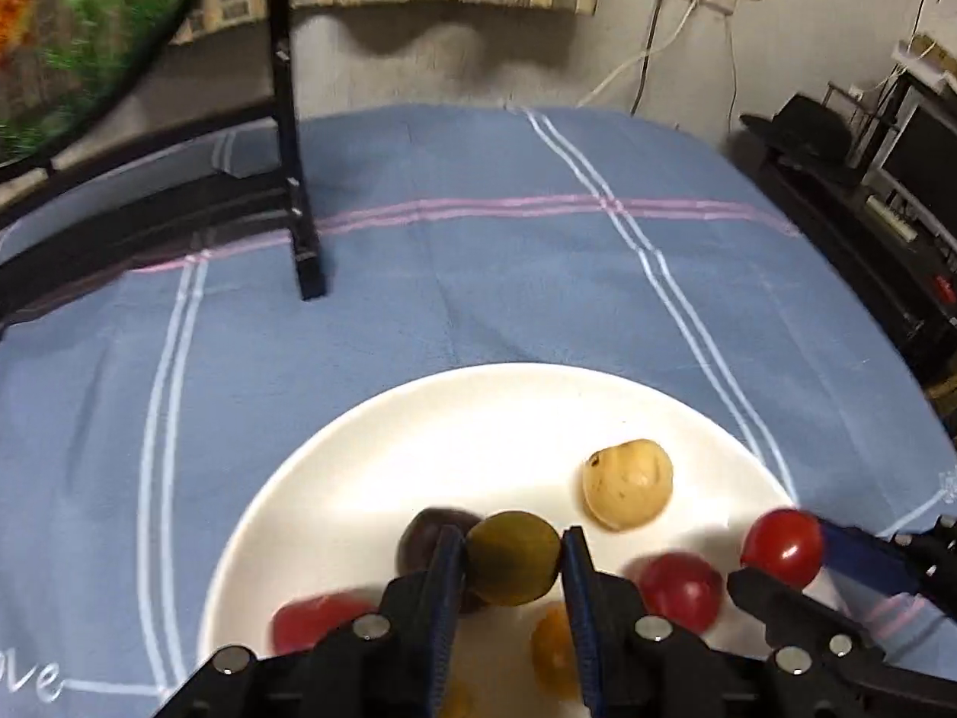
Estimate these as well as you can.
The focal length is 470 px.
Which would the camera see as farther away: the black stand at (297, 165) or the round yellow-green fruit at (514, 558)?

black stand

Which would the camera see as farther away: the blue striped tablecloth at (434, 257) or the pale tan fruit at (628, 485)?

blue striped tablecloth

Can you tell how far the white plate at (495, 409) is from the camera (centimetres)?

20.4

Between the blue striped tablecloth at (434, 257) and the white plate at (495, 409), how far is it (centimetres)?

13.1

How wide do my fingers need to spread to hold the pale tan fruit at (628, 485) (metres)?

0.040

